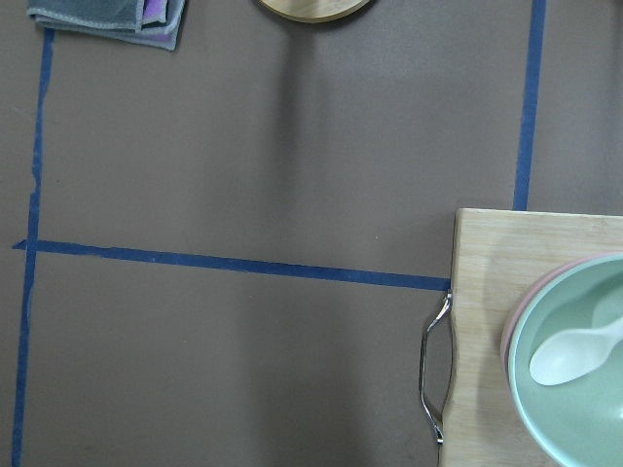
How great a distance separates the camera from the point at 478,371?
331 millimetres

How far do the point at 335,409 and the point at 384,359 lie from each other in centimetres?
5.7

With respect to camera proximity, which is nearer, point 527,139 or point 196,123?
point 527,139

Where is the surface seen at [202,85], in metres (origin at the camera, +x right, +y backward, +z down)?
(-0.091, -0.373, -0.122)

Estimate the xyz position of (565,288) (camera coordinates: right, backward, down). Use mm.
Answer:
(158, -282, 35)

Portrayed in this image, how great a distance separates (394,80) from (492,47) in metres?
0.077

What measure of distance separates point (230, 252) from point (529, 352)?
0.765 feet

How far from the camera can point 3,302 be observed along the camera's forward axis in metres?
0.399

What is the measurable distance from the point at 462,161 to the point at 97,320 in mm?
330

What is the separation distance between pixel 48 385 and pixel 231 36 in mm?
340

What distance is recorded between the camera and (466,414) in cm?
33.3

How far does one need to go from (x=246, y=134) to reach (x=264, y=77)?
0.049 m

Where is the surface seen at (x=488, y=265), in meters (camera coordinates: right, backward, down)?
(0.128, -0.329, 0.024)

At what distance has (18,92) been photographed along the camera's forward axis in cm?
39.5

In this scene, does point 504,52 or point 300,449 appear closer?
point 504,52

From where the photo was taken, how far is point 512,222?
327 mm

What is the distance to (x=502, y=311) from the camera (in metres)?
0.328

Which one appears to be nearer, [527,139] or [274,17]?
[527,139]

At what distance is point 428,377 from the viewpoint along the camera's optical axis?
35.1 centimetres

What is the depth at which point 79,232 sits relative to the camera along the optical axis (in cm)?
38.9

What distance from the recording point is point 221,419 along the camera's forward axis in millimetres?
374
